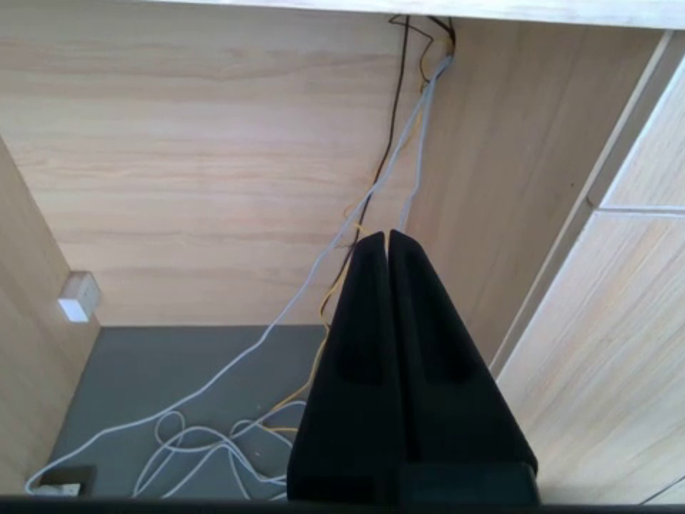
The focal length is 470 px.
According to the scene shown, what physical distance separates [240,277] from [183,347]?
0.770ft

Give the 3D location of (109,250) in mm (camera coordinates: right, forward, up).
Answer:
(-484, 1008, 11)

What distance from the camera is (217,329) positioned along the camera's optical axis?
46.51 inches

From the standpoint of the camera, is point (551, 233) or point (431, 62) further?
point (431, 62)

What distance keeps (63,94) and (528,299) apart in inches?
29.85

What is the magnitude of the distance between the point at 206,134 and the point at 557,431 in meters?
0.705

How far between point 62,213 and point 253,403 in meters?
0.546

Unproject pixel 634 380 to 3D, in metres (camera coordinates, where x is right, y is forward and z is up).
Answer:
(0.333, 0.541, -0.142)

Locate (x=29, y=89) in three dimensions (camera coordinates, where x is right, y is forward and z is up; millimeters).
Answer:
(-490, 769, 262)

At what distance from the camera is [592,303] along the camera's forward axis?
1.418 ft

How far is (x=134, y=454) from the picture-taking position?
0.984 meters

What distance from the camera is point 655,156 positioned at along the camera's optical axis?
0.318m

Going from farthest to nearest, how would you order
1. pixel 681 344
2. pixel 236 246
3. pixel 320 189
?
pixel 236 246
pixel 320 189
pixel 681 344

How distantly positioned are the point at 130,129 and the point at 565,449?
0.834 m

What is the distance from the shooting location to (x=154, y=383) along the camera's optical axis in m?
1.082

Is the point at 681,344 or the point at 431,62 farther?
the point at 431,62

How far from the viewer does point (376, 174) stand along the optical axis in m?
0.884

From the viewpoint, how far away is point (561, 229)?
15.21 inches

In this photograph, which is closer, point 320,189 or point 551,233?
point 551,233

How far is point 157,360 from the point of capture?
1121 mm

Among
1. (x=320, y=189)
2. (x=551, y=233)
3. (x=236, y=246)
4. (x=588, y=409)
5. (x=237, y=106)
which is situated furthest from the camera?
(x=236, y=246)

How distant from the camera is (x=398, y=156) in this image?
2.760 ft

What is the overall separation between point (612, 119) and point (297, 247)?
0.751 meters
